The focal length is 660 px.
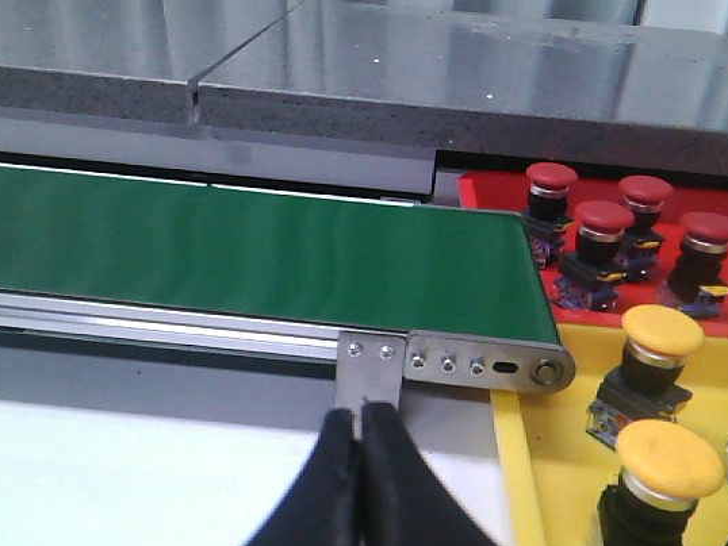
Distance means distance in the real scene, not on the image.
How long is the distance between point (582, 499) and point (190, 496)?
0.625 ft

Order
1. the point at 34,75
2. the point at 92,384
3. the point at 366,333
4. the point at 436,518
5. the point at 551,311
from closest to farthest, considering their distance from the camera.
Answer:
the point at 436,518, the point at 366,333, the point at 551,311, the point at 92,384, the point at 34,75

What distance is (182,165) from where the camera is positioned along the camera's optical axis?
2.134 feet

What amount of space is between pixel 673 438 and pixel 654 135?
0.383 meters

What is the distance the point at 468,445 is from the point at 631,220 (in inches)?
7.57

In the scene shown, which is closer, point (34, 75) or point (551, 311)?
point (551, 311)

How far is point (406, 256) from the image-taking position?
0.392 metres

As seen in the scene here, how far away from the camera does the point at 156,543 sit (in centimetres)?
29.3

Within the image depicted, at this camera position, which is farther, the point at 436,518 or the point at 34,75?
the point at 34,75

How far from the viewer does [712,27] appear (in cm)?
110.7

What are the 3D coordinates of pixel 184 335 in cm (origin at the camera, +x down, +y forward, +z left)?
(3.1, 33.1, 8.9)

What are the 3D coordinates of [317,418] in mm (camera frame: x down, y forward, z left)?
(80, 368, 26)

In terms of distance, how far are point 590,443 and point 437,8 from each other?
3.205ft

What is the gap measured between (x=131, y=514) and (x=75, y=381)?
107 millimetres

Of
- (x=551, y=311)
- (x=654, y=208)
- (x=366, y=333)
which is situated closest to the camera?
(x=366, y=333)

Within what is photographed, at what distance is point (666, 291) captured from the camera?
0.469 m

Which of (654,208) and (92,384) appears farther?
(654,208)

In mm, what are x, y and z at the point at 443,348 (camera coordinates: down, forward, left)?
(36, 321, -38)

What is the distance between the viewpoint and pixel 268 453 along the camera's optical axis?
343mm

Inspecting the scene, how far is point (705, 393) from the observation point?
1.345 feet

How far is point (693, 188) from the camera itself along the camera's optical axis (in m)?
0.607

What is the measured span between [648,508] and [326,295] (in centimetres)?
17.4

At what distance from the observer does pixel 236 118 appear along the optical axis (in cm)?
60.4
